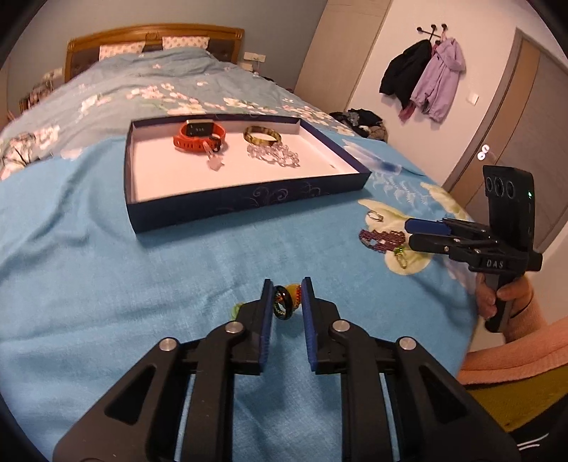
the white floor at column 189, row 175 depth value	21.4 centimetres.
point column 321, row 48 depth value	181.5 centimetres.
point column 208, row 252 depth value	16.0 centimetres.
